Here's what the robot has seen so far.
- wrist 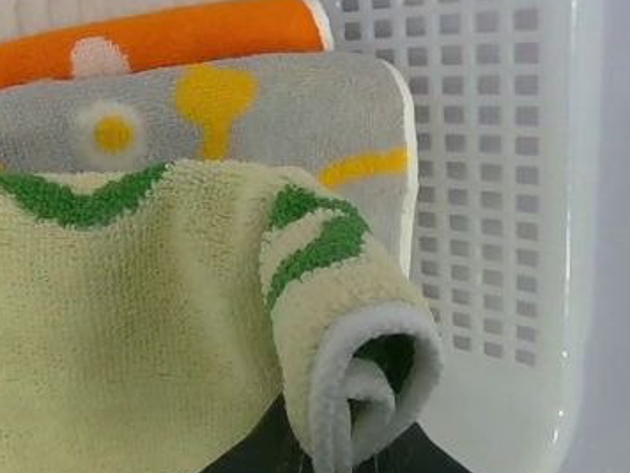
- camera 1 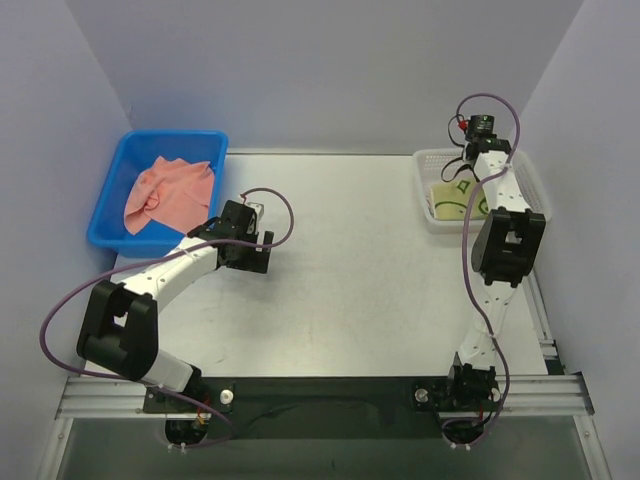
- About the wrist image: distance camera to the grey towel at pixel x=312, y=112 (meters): 0.222
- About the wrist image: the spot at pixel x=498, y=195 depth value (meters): 0.254
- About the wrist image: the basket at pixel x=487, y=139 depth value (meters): 0.251
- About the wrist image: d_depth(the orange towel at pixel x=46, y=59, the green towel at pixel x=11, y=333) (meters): 0.049
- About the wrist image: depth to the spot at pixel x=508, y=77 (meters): 0.240
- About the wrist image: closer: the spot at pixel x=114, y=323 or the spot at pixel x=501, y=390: spot at pixel x=114, y=323
